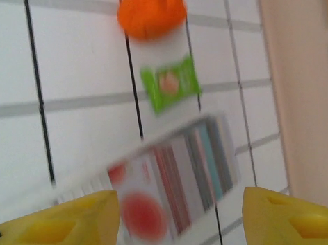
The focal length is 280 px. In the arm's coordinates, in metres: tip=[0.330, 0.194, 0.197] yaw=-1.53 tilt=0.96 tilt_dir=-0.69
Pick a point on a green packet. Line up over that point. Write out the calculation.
Green packet: at (170, 83)
Where the gripper would land: (24, 175)
Offset right in the image ≈ 0.143 m
Offset up in the image ≈ 0.098 m
Image right, in the arm's axes = (cos(yaw), sin(yaw)) = (cos(-1.53), sin(-1.53)) = (0.041, -0.999)
Image up, in the arm's axes = (-sin(yaw), cos(yaw)) = (0.999, 0.041)
Move = offset right · image right + offset up · image up = 0.143 · (0.041, -0.999) + 0.098 · (0.999, 0.041) = (0.104, -0.139) m
New position = tip + move = (0.330, 0.194) + (0.104, -0.139) = (0.434, 0.055) m
Distance to move = √(0.104² + (-0.139)²) = 0.174 m
Lined up already (within 0.02 m)? 0.174 ≥ 0.02, so no
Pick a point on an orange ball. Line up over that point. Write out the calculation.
Orange ball: at (151, 8)
Where the gripper would land: (24, 175)
Offset right in the image ≈ 0.089 m
Offset up in the image ≈ 0.160 m
Image right, in the arm's axes = (cos(yaw), sin(yaw)) = (cos(-1.53), sin(-1.53)) = (0.041, -0.999)
Image up, in the arm's axes = (-sin(yaw), cos(yaw)) = (0.999, 0.041)
Move = offset right · image right + offset up · image up = 0.089 · (0.041, -0.999) + 0.160 · (0.999, 0.041) = (0.163, -0.082) m
New position = tip + move = (0.330, 0.194) + (0.163, -0.082) = (0.493, 0.112) m
Distance to move = √(0.163² + (-0.082)²) = 0.182 m
Lined up already (within 0.02 m)? 0.182 ≥ 0.02, so no
